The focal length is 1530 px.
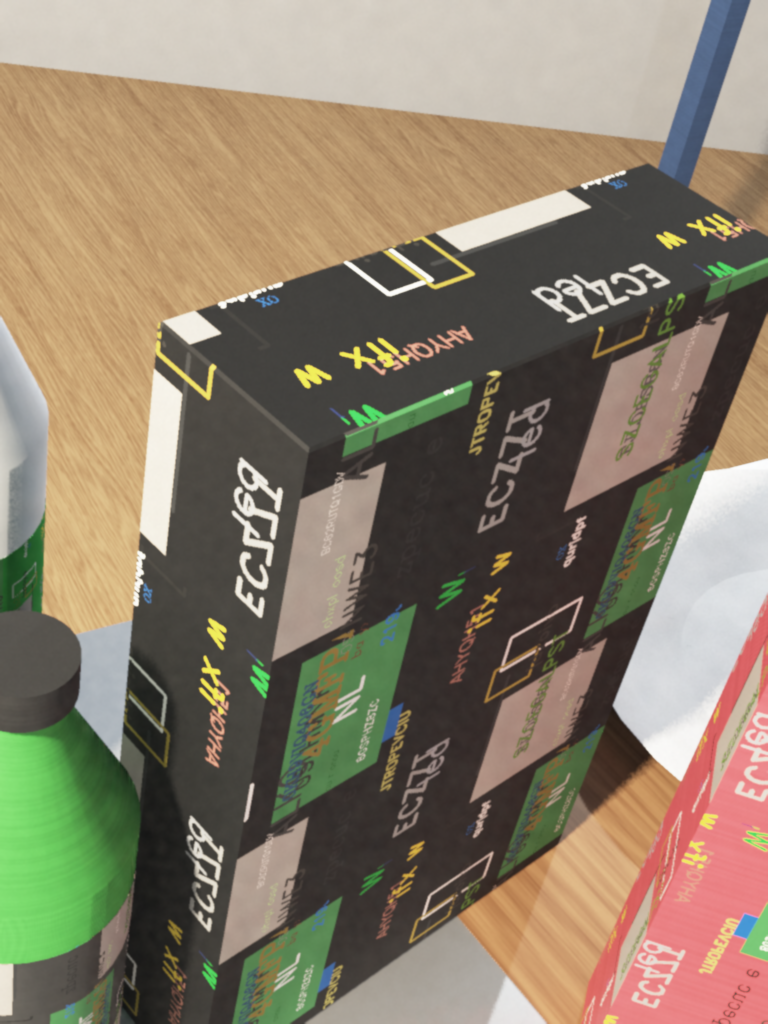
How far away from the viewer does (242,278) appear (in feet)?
7.780

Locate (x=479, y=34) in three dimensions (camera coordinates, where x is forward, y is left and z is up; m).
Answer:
(2.817, -0.176, 0.879)

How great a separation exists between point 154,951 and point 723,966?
0.604 ft

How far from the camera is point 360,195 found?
263.1 centimetres

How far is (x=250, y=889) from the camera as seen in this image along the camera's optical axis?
455mm

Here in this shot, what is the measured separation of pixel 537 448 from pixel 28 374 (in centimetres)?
17.2

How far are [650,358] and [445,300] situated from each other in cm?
6.8

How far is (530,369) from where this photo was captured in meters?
0.386

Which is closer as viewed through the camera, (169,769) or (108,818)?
(108,818)

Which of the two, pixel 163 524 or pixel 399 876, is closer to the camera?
pixel 163 524

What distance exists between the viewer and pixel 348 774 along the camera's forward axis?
454 millimetres

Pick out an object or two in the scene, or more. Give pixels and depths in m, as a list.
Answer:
- box (406, 576): 0.406 m

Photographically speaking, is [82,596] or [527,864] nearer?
[527,864]

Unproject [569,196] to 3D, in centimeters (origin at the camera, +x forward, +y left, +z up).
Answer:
(45.2, -5.5, 9.3)

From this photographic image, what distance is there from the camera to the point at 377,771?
1.533 ft

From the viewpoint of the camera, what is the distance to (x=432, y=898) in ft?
1.864

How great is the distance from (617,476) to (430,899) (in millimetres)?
195

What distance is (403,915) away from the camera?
55.8cm
